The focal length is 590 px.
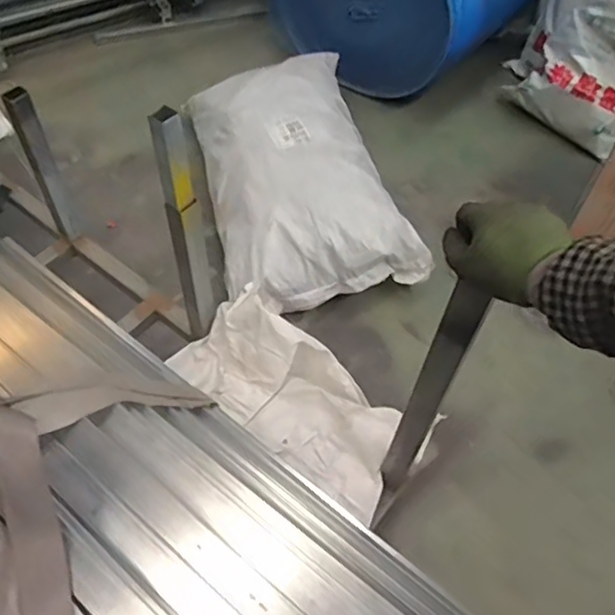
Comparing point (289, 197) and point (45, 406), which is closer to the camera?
point (45, 406)

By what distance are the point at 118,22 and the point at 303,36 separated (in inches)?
28.99

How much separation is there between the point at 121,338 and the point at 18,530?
22.64 inches

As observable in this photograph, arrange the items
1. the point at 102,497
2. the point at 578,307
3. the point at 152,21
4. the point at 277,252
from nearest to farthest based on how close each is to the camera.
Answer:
the point at 578,307, the point at 102,497, the point at 277,252, the point at 152,21

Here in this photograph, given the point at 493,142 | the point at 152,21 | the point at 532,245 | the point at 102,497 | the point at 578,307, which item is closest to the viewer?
the point at 578,307

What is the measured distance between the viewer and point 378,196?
1.462m

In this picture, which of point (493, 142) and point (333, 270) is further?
point (493, 142)

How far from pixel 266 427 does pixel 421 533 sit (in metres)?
0.420

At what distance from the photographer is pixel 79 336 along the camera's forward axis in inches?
40.82

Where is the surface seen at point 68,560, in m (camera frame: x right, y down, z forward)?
(-0.236, 0.249, 0.576)

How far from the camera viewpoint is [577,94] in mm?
1775

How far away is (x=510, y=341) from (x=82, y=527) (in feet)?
3.312

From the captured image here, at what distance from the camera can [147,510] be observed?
65.4 centimetres

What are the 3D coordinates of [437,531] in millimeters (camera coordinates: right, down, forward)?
(265, 457, 1235)

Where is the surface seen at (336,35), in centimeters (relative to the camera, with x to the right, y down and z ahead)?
(9.3, -88.9, 190.6)

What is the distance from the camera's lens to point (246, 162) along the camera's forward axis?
151.6 cm

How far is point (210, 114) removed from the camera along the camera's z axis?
1.686 m

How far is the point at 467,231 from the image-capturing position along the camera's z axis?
1.896 feet

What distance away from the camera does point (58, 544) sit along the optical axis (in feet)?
1.895

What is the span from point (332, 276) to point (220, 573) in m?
0.900

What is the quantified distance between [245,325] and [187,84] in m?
1.319

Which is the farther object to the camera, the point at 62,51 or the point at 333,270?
the point at 62,51

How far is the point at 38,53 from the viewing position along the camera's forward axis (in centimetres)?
209.2
